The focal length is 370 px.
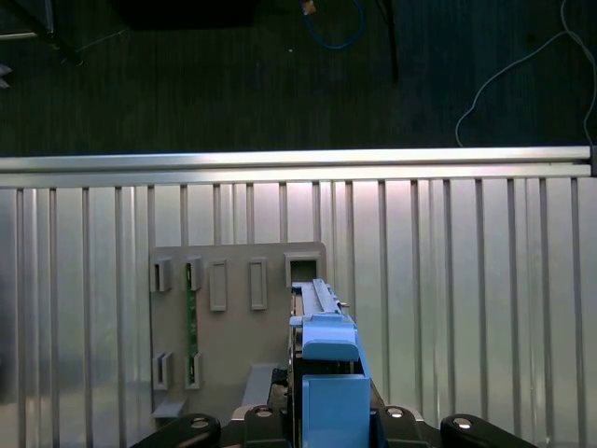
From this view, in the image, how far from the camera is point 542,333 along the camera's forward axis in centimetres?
44.5

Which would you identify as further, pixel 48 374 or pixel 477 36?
pixel 477 36

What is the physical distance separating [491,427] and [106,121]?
55.59 inches

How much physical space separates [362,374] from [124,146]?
132.8cm

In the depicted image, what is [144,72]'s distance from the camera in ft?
4.111

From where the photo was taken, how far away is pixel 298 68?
49.52 inches

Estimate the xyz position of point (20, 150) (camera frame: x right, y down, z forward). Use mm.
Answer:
(-955, -266, 1249)

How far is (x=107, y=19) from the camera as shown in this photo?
125.6 centimetres

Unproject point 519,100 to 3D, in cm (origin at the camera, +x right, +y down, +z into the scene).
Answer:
(76.5, -44.6, 127.0)

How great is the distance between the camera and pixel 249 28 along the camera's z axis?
1.260 meters

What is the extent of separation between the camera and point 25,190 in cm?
43.5

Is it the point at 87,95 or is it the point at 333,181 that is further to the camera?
the point at 87,95

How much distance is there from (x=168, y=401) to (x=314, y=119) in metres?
1.030

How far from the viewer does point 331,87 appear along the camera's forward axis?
1.258 m

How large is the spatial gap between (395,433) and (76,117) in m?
1.461

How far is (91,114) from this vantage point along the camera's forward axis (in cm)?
124.9

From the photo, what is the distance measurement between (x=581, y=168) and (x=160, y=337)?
1.797 feet

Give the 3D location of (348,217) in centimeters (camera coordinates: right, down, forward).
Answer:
(5.9, -1.3, 44.5)

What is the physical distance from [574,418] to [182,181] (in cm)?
55.5

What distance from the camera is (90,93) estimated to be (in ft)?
4.102
